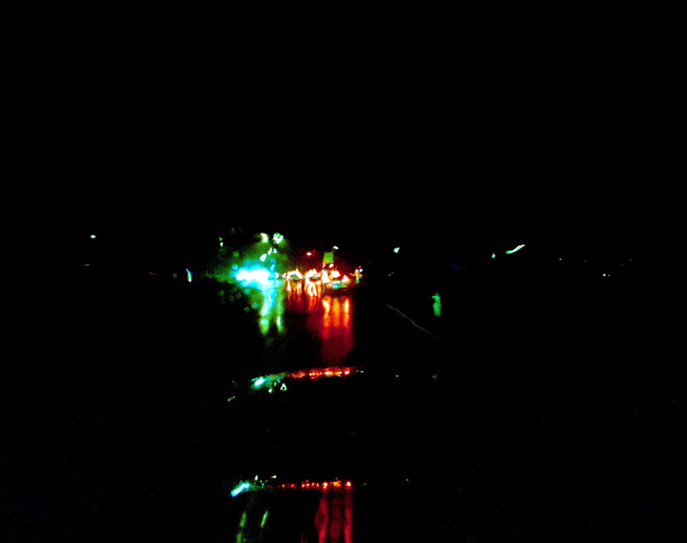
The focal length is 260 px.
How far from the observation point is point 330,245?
6782 centimetres

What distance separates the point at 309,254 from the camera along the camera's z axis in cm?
6637

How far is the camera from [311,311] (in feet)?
31.7

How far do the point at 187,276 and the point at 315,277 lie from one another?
36864 millimetres

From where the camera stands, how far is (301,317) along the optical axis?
27.8 feet

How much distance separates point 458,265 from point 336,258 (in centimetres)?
5584

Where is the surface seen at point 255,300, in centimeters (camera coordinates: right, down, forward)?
(-481, 159, 1338)

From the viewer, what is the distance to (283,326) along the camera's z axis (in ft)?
23.1

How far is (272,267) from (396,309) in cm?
5500

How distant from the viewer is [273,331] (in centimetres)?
650

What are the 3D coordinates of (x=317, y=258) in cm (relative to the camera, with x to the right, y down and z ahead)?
(-809, -297, 6765)

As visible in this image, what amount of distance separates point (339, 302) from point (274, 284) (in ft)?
157

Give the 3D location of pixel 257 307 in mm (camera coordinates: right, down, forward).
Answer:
(-3868, 1568, 10950)

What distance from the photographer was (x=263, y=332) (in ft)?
21.2

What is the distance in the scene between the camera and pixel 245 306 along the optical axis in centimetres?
1134

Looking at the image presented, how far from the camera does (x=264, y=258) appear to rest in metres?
60.2

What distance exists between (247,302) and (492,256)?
11082 mm
